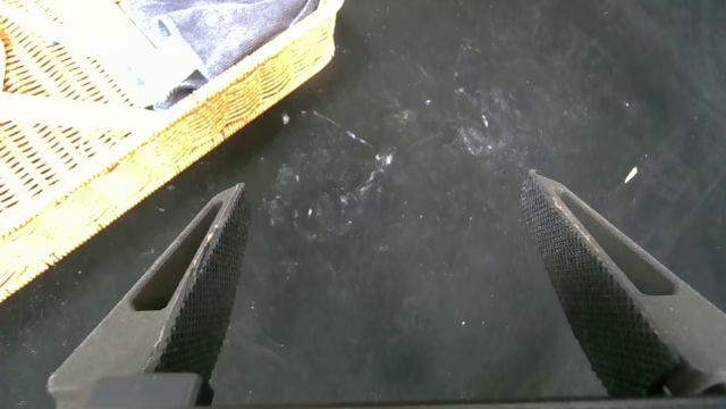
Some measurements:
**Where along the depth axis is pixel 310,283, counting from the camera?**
10.6 inches

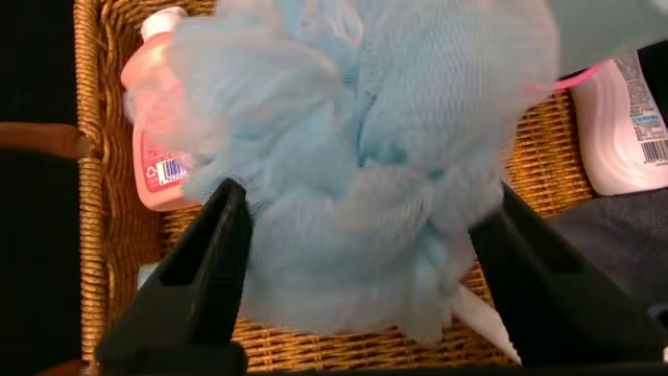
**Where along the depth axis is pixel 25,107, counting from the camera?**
9.3 inches

